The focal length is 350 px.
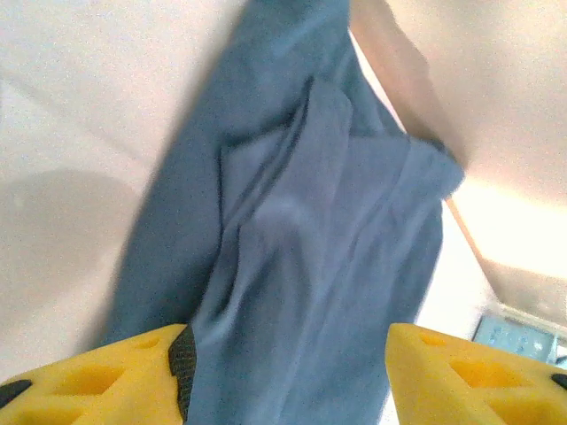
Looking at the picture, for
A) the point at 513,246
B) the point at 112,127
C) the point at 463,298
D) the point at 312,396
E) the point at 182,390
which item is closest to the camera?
the point at 182,390

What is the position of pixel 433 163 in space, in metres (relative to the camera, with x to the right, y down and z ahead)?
(0.104, -0.034, 0.242)

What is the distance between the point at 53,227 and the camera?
4.02 inches

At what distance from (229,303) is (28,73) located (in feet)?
0.339

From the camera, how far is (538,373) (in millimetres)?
64

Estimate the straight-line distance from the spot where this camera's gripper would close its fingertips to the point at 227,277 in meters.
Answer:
0.060

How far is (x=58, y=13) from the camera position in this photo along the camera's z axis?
92 mm

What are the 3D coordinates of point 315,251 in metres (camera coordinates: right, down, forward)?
(0.017, 0.021, 0.181)

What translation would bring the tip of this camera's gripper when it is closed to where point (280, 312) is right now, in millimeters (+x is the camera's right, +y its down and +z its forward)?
(-3, 12, 68)

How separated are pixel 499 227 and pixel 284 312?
9.86 inches

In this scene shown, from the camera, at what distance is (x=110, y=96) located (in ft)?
0.343

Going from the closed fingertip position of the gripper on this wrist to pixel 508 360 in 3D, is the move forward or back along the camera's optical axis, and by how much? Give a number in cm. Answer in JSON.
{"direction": "back", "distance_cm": 2.5}

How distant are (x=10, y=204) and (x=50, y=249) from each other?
0.017 meters

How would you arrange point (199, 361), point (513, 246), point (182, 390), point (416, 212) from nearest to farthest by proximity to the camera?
point (182, 390)
point (199, 361)
point (416, 212)
point (513, 246)

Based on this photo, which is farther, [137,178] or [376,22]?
[376,22]

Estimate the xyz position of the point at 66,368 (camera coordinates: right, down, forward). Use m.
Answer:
(-0.043, 0.031, 0.069)

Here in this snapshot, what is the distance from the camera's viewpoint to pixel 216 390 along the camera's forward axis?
15.3cm

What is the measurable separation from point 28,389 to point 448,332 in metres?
0.423

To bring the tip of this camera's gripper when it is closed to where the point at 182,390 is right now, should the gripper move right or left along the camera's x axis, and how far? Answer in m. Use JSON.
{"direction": "left", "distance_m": 0.027}

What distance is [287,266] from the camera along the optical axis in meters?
0.169

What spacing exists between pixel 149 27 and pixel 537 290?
50.8cm

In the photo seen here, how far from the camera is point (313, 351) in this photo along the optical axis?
0.205 meters

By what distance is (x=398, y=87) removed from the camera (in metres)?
0.201

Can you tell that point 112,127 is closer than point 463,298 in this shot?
Yes

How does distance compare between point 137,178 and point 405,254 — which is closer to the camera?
point 137,178

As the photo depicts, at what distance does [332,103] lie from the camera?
0.568 ft

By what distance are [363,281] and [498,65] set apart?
0.144 metres
